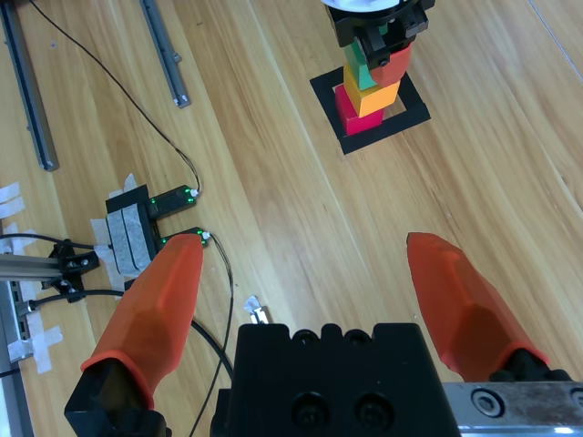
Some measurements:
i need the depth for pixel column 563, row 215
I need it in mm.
355 mm

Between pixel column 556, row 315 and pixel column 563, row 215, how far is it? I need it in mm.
100 mm

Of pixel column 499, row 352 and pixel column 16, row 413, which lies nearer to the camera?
Pixel column 499, row 352

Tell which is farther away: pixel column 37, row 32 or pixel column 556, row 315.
Pixel column 37, row 32

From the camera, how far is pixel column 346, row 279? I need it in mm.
378 mm

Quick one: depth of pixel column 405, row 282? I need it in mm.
368 mm

